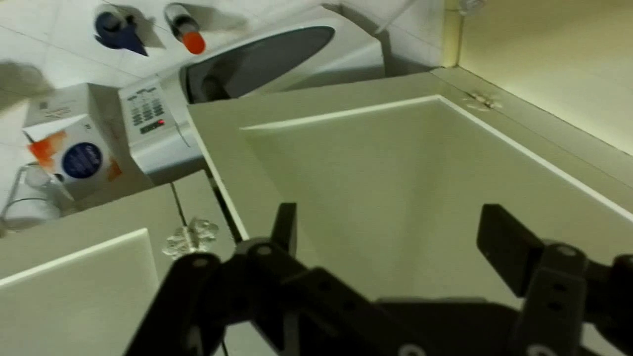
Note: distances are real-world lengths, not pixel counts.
**How far do you reckon pixel (265, 48) is from pixel (66, 239)?**
0.476 m

**Can you tell if pixel (180, 205) is more than 0.7 m away from the camera?**
no

**From where this photo was taken, how far away is the box?**
0.586 m

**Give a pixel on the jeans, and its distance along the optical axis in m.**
no jeans in view

